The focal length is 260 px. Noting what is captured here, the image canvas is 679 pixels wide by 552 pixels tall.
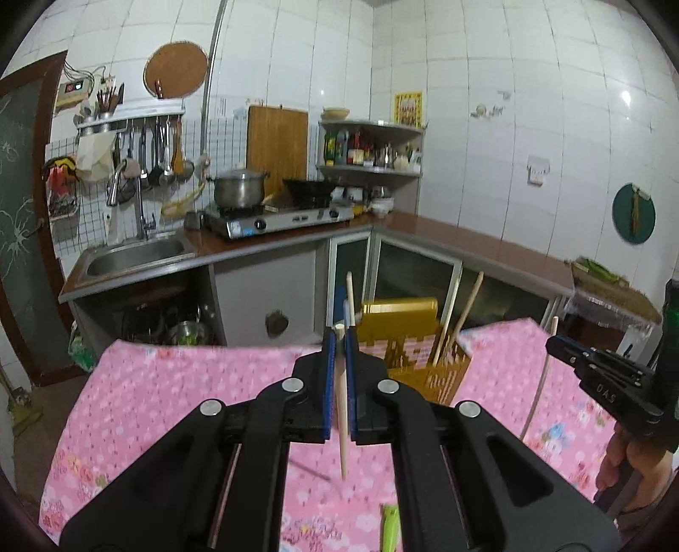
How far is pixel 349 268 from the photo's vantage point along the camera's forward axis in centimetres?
145.7

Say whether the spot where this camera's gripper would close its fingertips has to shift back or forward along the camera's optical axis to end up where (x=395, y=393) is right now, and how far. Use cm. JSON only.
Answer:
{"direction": "back", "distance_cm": 5.9}

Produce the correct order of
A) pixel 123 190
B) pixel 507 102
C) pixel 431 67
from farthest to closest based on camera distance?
pixel 431 67
pixel 507 102
pixel 123 190

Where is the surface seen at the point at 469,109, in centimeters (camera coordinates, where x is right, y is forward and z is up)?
(86.4, 133.9, 106.9)

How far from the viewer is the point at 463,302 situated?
1181 mm

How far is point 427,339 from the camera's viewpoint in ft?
1.16

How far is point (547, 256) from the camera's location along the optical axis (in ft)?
3.90

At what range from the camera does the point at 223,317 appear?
40.56 inches

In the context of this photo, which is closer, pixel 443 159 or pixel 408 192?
pixel 443 159

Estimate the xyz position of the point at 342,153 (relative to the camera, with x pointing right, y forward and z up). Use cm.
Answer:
(2.4, 169.1, 81.1)

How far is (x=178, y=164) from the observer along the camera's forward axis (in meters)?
1.05

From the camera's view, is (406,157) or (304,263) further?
(406,157)

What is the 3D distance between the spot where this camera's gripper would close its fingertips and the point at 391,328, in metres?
0.22

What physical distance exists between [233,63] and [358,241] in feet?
4.33

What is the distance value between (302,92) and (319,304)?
4.575ft

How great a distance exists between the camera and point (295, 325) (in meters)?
1.39

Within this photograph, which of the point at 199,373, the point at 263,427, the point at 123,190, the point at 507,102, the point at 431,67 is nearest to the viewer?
the point at 263,427

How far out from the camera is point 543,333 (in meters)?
0.53

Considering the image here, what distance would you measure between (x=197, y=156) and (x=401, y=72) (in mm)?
1620

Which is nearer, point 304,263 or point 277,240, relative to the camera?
point 277,240

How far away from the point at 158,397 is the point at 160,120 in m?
1.26

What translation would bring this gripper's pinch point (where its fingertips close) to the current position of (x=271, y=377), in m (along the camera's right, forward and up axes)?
(-0.111, 0.266, -0.140)

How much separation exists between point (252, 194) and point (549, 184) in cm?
163.9

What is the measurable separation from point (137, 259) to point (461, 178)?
1862 mm

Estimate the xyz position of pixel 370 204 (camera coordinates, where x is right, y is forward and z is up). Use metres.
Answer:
(0.215, 1.770, 0.455)

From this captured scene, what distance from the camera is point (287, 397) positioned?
69 millimetres

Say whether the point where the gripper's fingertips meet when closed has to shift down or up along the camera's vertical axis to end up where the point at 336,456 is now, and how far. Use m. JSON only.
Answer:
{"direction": "down", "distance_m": 0.202}
